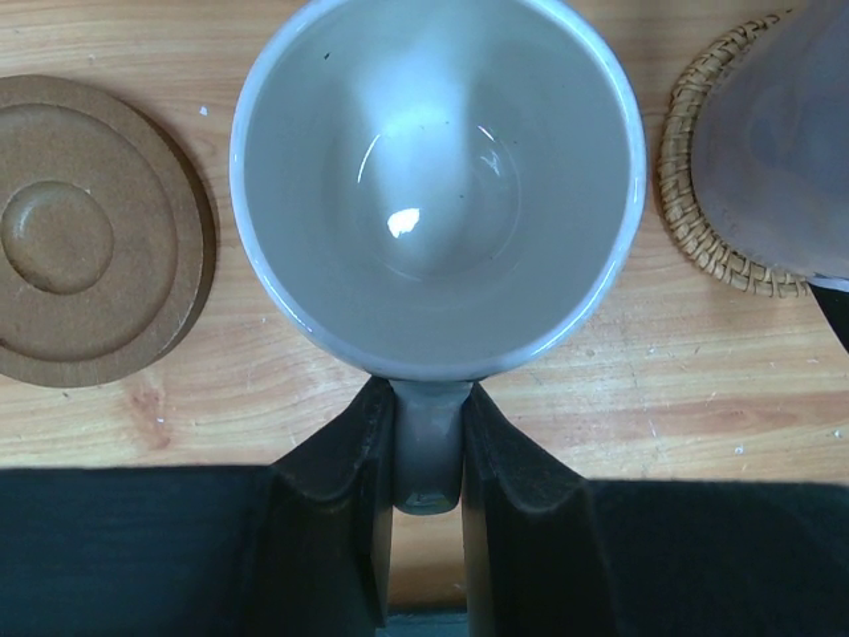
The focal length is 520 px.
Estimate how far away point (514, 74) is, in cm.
11.5
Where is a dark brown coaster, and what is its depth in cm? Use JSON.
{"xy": [104, 238], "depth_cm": 18.7}
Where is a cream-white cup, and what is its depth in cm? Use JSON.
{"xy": [438, 155], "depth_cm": 13.3}
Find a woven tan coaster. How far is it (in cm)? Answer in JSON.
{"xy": [697, 239], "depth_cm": 18.8}
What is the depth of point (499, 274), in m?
0.133
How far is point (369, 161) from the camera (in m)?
0.130
